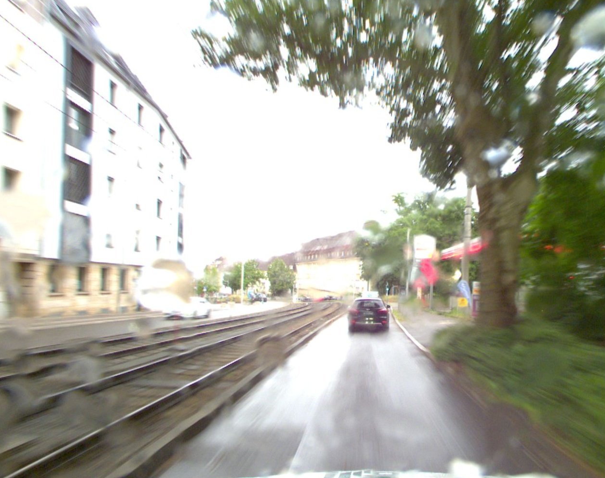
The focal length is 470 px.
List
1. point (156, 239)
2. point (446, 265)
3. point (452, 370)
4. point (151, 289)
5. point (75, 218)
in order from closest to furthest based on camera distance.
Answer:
point (452, 370), point (75, 218), point (151, 289), point (156, 239), point (446, 265)

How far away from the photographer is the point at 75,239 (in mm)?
28960

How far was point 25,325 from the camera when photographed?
69.8 ft

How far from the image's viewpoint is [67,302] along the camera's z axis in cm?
2822

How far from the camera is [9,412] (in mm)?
5887

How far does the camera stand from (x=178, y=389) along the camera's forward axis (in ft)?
23.8

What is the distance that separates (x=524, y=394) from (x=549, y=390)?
0.65m

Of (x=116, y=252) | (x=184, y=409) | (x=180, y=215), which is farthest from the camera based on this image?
(x=180, y=215)

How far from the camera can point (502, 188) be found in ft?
29.2

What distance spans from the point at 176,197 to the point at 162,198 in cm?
593

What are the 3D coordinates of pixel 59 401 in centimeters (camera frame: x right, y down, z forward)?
(-332, 225, 671)

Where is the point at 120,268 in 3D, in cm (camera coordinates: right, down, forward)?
(-1229, 220, 3406)

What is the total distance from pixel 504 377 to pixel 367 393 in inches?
80.9

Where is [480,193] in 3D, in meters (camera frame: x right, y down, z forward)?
(3.51, -0.87, 8.91)

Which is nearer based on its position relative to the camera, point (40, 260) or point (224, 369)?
point (224, 369)

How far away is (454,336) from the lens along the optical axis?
8347 millimetres

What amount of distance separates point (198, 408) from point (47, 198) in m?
23.9

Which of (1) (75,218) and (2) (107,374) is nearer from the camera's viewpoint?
(2) (107,374)

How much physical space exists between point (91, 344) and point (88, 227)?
58.6 ft

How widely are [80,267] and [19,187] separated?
274 inches

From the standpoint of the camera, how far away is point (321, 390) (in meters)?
7.24

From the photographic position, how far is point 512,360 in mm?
5902

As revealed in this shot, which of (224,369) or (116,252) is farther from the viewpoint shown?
(116,252)
